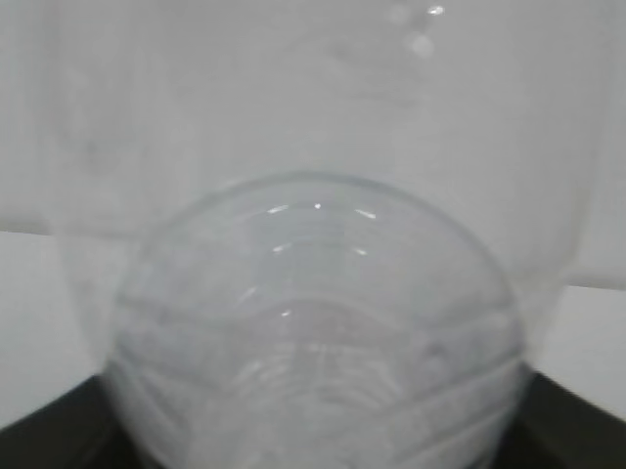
**Guess how far the point at x=606, y=167 is from the lens.**
32 cm

**Estimate depth: the point at x=560, y=55.**
29 cm

**Camera-to-point at x=84, y=331 range?**
32 cm

**How far from the point at x=72, y=363 is the point at x=534, y=185?**
33 cm

**How far away from the viewer does the point at x=50, y=292 sit?**
35 cm

**How much is the distance from the point at x=606, y=167 to the point at x=572, y=180?**
2 cm

